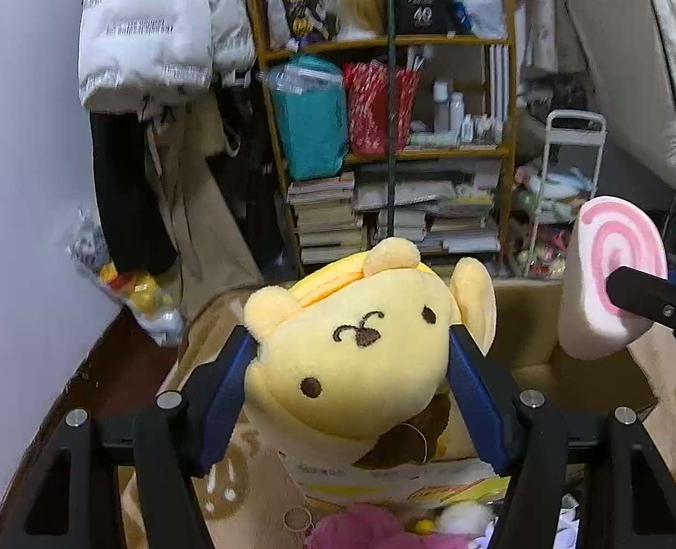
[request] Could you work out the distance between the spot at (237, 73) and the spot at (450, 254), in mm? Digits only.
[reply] 845
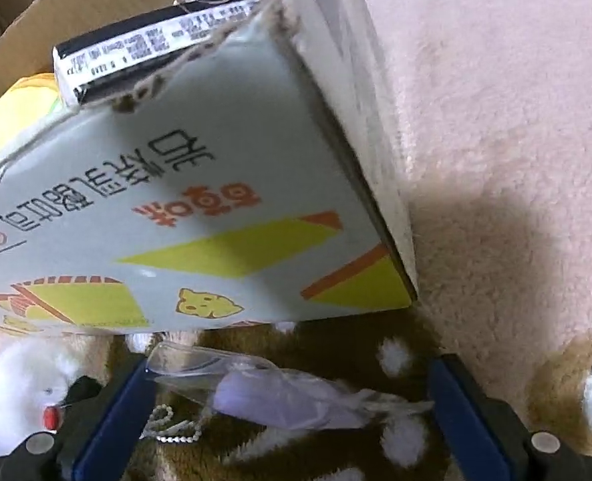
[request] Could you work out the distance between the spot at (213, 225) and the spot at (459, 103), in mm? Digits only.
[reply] 131
